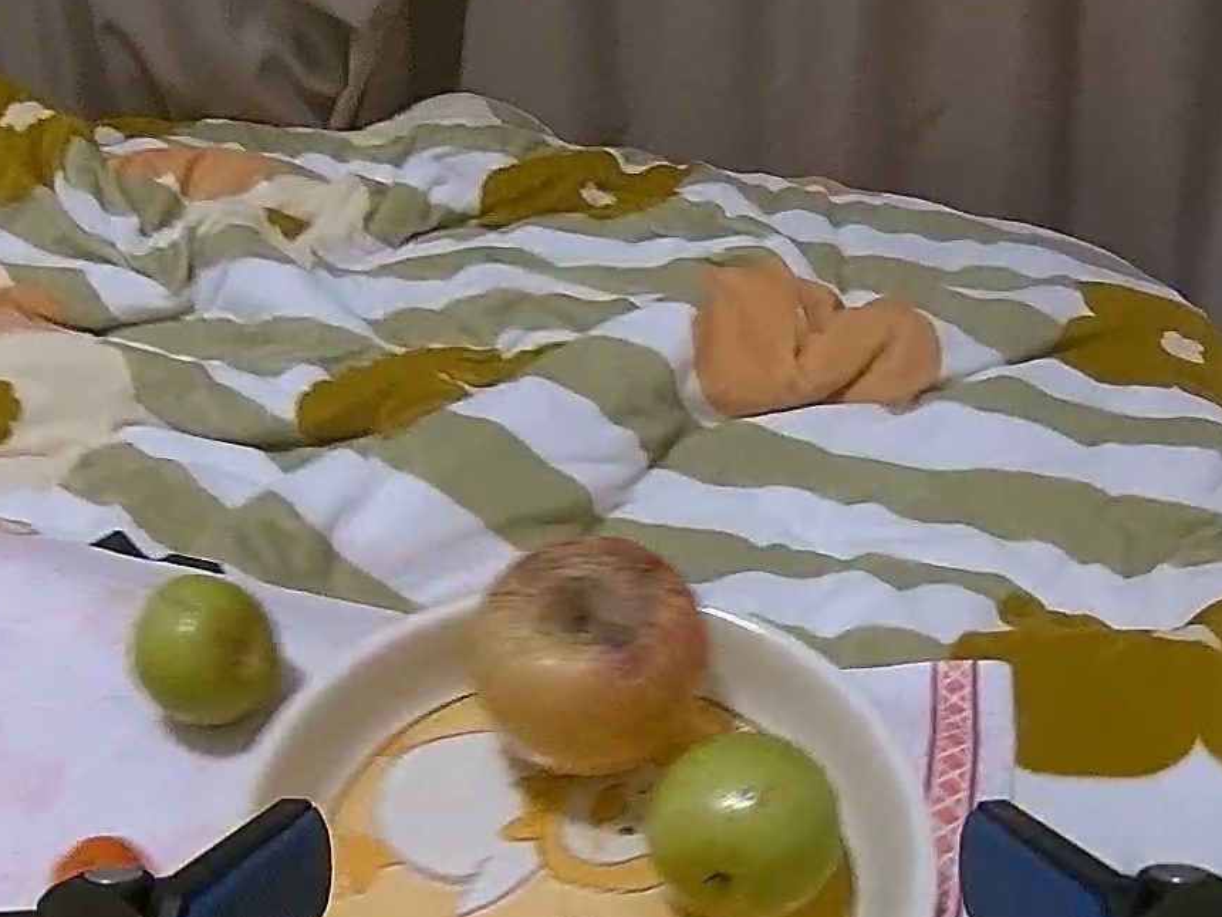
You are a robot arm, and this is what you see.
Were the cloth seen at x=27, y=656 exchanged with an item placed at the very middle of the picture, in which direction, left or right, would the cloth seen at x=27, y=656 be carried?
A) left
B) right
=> B
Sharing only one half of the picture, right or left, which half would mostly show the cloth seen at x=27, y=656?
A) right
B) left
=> B
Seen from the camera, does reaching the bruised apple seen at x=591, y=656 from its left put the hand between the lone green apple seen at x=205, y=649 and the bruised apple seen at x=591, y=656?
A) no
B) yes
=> B
